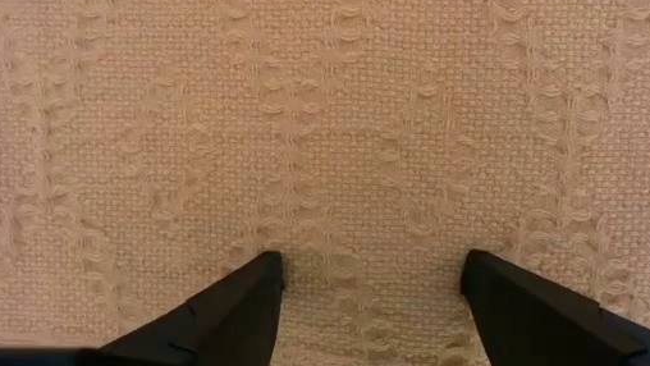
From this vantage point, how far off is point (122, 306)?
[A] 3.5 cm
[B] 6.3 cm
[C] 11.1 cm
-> [C]
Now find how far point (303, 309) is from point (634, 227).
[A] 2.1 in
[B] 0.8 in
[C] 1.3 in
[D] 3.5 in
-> [D]
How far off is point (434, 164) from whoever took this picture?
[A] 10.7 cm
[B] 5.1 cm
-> [A]
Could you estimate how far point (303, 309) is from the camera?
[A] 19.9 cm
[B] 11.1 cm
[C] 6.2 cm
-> [B]
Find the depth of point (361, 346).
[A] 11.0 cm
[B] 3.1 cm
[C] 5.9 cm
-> [A]
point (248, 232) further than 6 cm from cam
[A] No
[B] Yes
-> [B]
